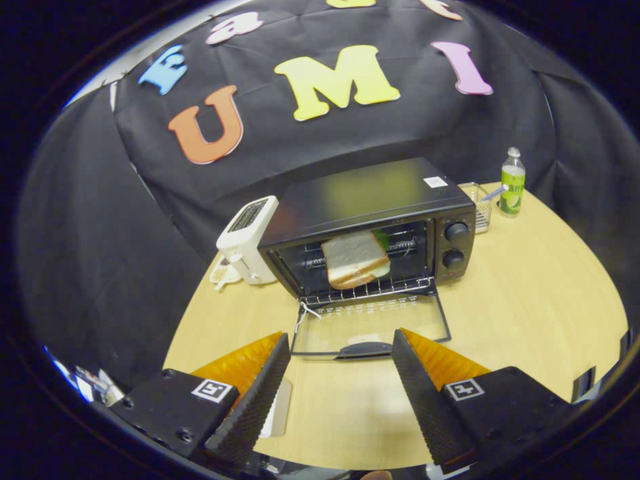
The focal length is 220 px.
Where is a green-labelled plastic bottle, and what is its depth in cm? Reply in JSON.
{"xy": [512, 182], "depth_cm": 37.8}
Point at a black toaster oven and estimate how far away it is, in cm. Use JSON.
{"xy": [371, 204], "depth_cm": 31.8}
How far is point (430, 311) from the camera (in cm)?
34.9
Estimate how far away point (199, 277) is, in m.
0.85
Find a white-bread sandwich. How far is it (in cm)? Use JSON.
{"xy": [355, 259], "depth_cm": 36.2}
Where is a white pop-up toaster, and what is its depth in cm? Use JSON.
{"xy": [247, 240], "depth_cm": 42.0}
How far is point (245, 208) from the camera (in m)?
0.55
